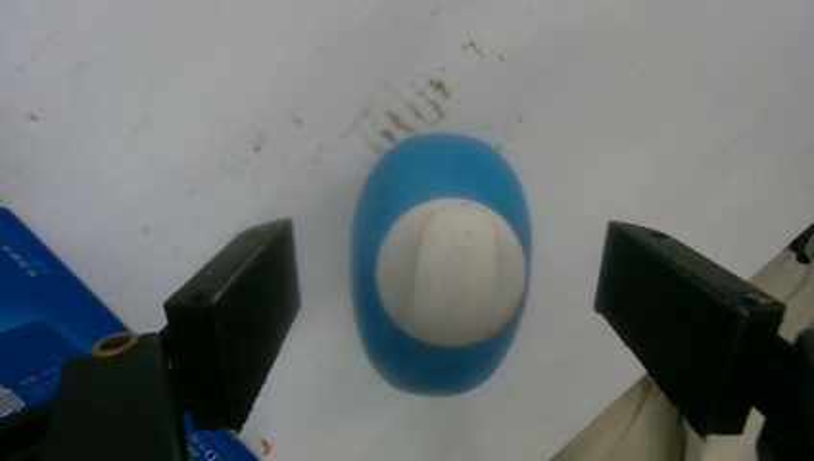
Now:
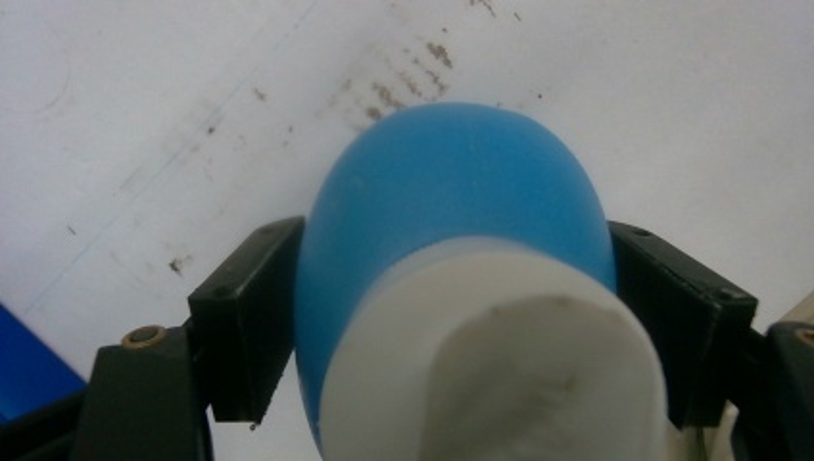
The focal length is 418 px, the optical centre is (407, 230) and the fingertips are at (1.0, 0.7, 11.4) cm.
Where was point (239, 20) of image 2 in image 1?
[281, 62]
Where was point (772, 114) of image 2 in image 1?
[711, 132]
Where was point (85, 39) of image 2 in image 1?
[162, 79]
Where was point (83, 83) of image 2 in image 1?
[159, 113]
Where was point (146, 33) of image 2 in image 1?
[209, 74]
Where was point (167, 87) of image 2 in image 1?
[224, 115]
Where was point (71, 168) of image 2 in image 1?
[147, 179]
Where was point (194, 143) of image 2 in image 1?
[244, 159]
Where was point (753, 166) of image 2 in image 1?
[697, 175]
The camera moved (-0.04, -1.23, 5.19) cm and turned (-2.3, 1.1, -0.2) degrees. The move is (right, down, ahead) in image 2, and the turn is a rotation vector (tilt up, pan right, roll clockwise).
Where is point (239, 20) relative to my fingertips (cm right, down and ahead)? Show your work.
Match in image 1: (281, 62)
Lens distortion: small
Corrected for the turn = (281, 62) rotated by (2.3, -1.1, 0.2) degrees = (271, 41)
Shift in x = 271 - 239 = 32 px
Pixels from centre = 271 - 407 = -136 px
Depth = (focal length * move right - pixels from centre * move ahead) / shift = (418 * (-0.04) - (-136) * 5.19) / 32 = (-16.72 - (-705.84)) / 32 = 689.12 / 32 = 21.5 cm
Right of the camera = (x - centre x) * depth / focal length = (239 - 407) * 21.5 / 418 = -8.6 cm
Down from the camera = (y - centre y) * depth / focal length = (20 - 230) * 21.5 / 418 = -10.8 cm
From the fingertips = (right, down, depth) - fingertips = (-8.6, -10.8, 21.5) - (1.0, 0.7, 11.4) = (-9.6, -11.5, 10.1) cm
Between the fingers? no
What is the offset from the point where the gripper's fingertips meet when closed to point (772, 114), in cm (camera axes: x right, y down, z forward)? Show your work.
Match in image 1: (711, 132)
Lens distortion: small
Corrected for the turn = (711, 132) rotated by (2.3, -1.1, 0.2) degrees = (702, 117)
Shift in x = 702 - 772 = -70 px
Pixels from centre = 702 - 407 = 295 px
Depth = (focal length * move right - pixels from centre * move ahead) / shift = (418 * (-0.04) - 295 * 5.19) / (-70) = (-16.72 - 1531.05) / (-70) = -1547.77 / (-70) = 22.1 cm
Right of the camera ~ 19.5 cm
Down from the camera ~ -6.2 cm
From the fingertips = (right, down, depth) - fingertips = (19.5, -6.2, 22.1) - (1.0, 0.7, 11.4) = (18.5, -6.9, 10.7) cm
Between the fingers? no
